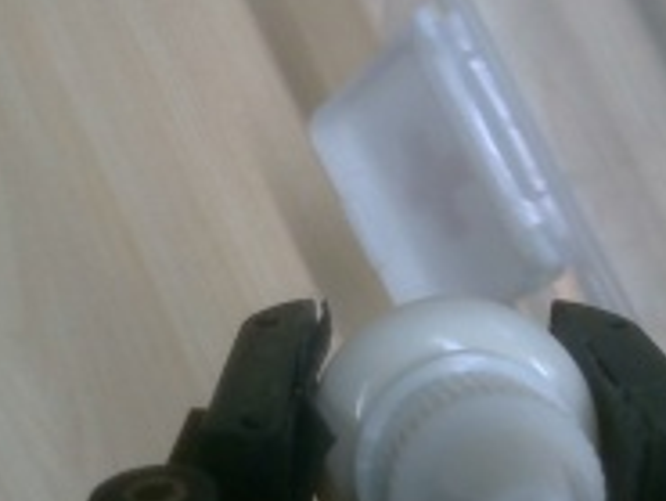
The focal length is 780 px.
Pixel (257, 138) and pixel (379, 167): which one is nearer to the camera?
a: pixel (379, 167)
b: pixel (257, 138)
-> a
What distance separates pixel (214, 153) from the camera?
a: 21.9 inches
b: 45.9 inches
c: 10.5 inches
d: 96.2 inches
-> c
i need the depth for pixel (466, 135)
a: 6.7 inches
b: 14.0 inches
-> a
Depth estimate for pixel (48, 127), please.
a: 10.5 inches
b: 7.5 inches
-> a
